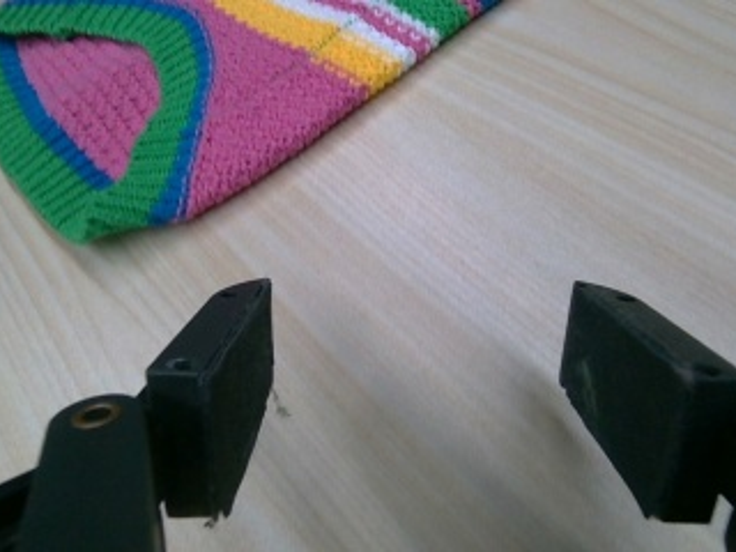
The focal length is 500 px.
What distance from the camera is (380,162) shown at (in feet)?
0.49

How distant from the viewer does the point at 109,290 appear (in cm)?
14.7

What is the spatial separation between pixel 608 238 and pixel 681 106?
49 millimetres

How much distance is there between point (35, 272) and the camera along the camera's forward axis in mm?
155

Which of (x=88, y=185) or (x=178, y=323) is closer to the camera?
(x=178, y=323)

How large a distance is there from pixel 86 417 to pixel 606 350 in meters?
0.08

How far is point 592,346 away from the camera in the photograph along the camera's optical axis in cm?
8.4

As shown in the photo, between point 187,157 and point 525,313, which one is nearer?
point 525,313

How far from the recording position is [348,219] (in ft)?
0.47

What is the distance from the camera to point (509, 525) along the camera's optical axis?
0.339 feet

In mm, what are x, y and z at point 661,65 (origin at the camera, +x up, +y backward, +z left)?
(63, -148, -88)

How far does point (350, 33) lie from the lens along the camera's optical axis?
16.8 cm

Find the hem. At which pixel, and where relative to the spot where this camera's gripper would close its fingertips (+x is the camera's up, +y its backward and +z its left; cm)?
(102, 208), offset (2.6, -3.3, 8.7)

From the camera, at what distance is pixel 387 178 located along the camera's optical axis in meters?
0.15

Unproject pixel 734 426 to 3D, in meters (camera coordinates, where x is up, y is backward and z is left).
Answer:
(-0.019, -0.062, -0.046)

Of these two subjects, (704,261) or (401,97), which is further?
(401,97)

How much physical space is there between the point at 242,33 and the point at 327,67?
0.133ft

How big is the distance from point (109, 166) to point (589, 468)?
165 mm
